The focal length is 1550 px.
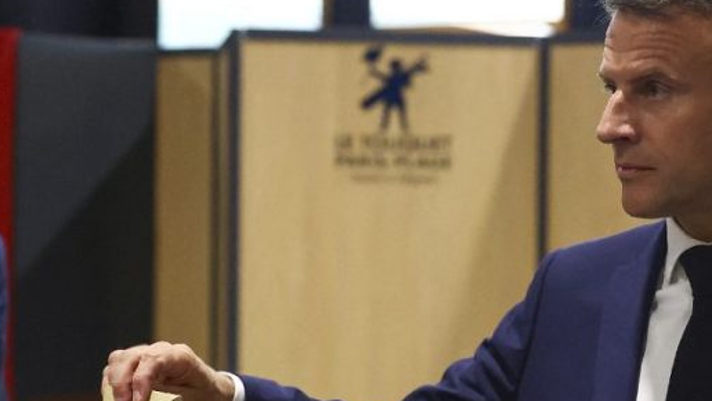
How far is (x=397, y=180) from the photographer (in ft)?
15.5

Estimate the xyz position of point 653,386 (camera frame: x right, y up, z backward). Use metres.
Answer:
(0.39, -0.24, -2.01)

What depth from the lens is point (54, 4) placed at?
848 cm

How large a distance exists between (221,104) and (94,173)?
0.58 metres

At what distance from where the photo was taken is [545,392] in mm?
2109

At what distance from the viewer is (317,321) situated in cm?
468

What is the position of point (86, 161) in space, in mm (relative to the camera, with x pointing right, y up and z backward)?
(-884, 129, -5117)

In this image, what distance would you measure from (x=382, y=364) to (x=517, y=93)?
924mm

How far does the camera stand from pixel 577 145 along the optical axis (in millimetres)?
4659

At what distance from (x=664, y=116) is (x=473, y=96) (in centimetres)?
269

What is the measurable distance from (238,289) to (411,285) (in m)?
0.53

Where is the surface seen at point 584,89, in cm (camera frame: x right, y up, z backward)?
(69, 33, -464)

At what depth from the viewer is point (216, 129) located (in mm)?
5068

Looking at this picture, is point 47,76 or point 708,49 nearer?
point 708,49

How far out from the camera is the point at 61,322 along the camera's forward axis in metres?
5.16

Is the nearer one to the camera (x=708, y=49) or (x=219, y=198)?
(x=708, y=49)

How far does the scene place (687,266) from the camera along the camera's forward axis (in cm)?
204

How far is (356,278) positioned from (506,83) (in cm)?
75

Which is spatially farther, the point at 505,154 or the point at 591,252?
the point at 505,154

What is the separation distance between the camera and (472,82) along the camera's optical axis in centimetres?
472

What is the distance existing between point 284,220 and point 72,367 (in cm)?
104
